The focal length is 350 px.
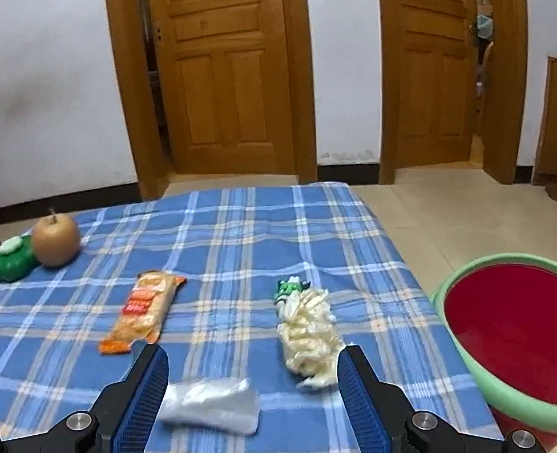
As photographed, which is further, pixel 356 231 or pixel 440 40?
pixel 440 40

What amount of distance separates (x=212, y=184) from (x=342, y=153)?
0.761 m

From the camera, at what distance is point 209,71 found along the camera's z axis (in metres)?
1.863

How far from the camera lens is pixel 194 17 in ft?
5.624

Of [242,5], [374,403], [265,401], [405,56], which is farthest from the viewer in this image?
[405,56]

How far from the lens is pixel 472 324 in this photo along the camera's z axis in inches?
15.79

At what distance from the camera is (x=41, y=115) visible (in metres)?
1.574

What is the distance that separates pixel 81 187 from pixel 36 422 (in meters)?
1.936

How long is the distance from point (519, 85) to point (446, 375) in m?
2.162

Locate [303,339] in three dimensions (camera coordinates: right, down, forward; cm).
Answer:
(1.7, 7.4, 22.6)

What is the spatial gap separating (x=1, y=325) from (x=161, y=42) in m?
1.979

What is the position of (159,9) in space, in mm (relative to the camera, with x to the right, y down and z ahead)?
(-665, -1294, 1704)

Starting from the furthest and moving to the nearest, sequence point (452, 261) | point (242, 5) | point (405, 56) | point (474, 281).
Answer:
1. point (405, 56)
2. point (242, 5)
3. point (452, 261)
4. point (474, 281)

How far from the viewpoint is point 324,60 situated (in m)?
1.582

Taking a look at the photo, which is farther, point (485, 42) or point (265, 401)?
point (485, 42)

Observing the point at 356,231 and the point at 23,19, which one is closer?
the point at 356,231

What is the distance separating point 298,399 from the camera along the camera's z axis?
0.219 meters

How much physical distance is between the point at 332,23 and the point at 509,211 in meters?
1.317

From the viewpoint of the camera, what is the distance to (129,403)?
75mm

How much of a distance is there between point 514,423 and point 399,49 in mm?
1801

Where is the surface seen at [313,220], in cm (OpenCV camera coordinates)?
(4.3, -0.7, 43.9)

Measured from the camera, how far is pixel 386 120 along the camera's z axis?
1757 mm

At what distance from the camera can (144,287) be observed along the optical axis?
0.305 metres
